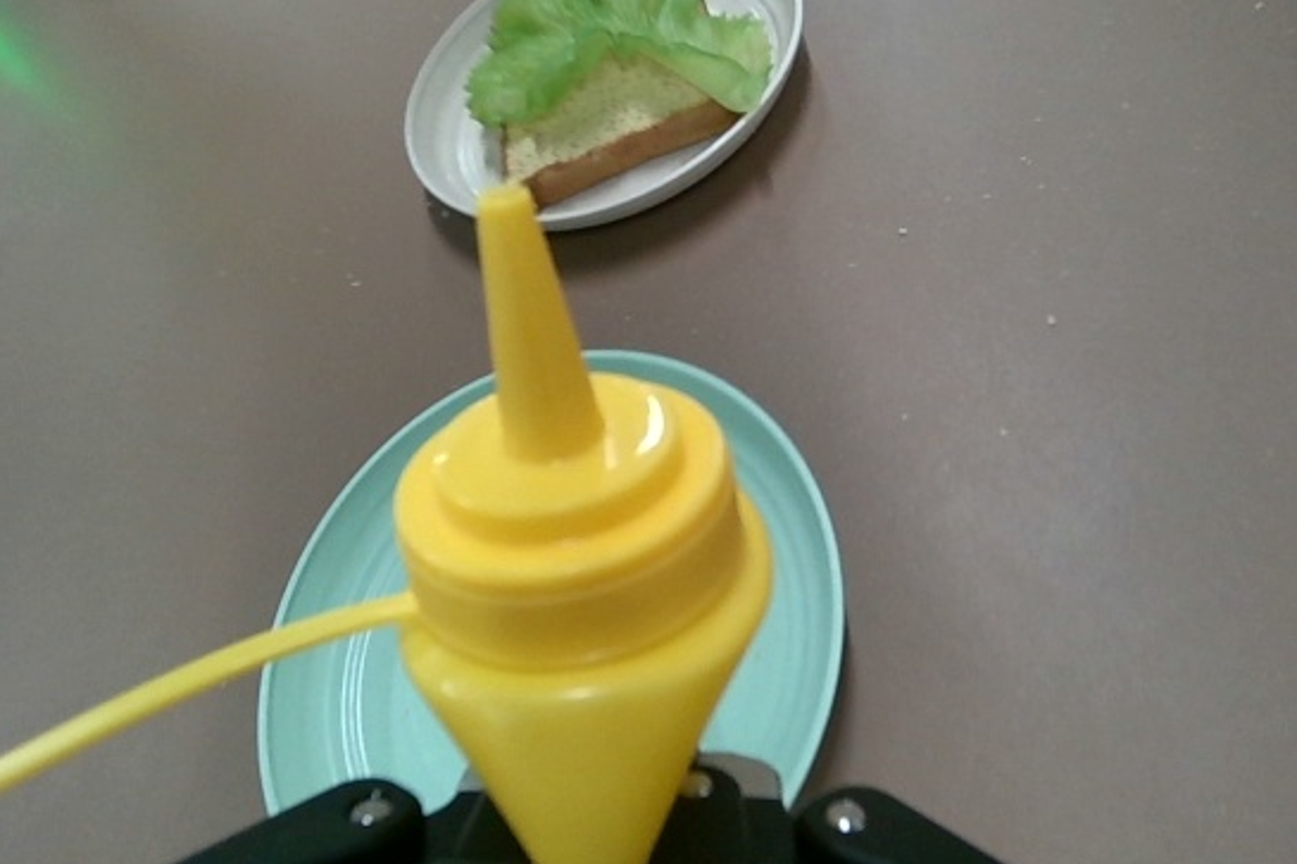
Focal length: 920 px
### What's the camera's distance to the mint green plate in millimetres? Leave out the unit.
310

### Looking at this photo, what's the depth of the bottle in millimetres? Leave out the unit.
97

### What length does the tan bread slice have in millimetres? Leave out the unit.
91

### Depth estimate for the tan bread slice, please. Give it in millimetres. Leave out the unit.
407

